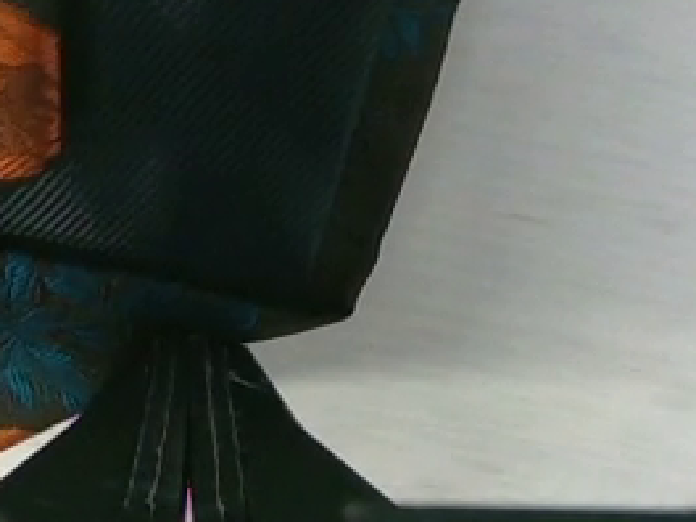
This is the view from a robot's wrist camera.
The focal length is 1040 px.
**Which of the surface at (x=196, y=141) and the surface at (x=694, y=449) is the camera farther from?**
surface at (x=694, y=449)

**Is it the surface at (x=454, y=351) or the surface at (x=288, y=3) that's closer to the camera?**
surface at (x=288, y=3)

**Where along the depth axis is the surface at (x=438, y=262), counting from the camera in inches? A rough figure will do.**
6

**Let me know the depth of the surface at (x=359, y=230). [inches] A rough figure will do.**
5

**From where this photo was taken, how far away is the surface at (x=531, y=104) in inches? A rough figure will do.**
5

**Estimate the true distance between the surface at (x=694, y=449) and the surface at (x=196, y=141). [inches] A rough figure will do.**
4

